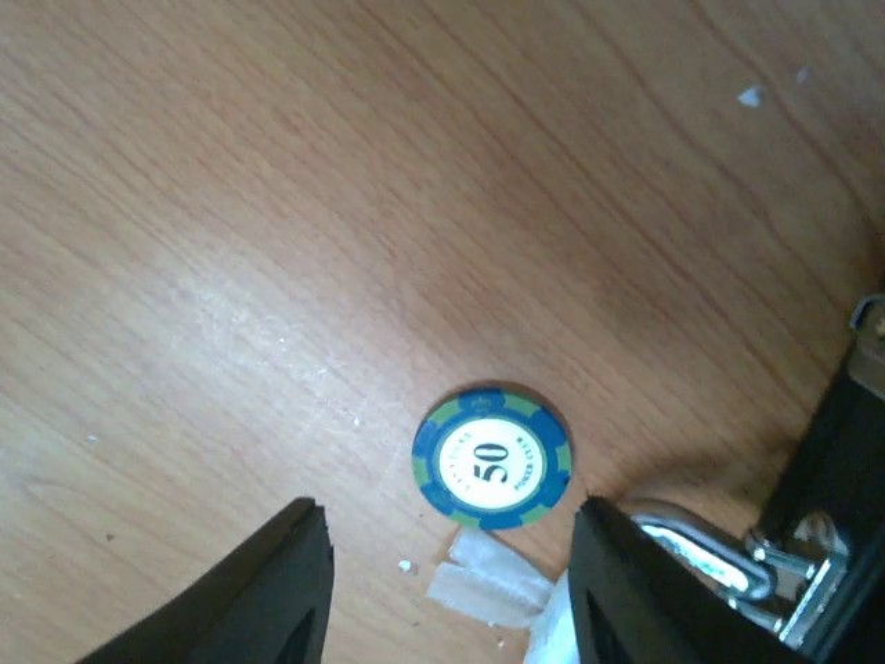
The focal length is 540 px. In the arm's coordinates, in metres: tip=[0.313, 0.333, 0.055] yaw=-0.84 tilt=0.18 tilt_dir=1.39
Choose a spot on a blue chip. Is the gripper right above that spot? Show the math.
Blue chip: at (490, 450)
Spot straight below the gripper: (468, 423)
Error right in the picture ≈ 0.005 m
Error up in the picture ≈ -0.007 m
Picture right, in the arm's axes = (cos(yaw), sin(yaw)) = (cos(-0.84), sin(-0.84)) = (0.667, -0.745)
Picture up, in the arm's axes = (-sin(yaw), cos(yaw)) = (0.745, 0.667)
Move = error right · picture right + error up · picture up = 0.005 · (0.667, -0.745) + (-0.007) · (0.745, 0.667) = (-0.002, -0.008) m
New position = tip + move = (0.313, 0.333) + (-0.002, -0.008) = (0.311, 0.325) m
Distance to move = √((-0.002)² + (-0.008)²) = 0.008 m
Lined up (within 0.02 m)? 0.008 < 0.02, so yes
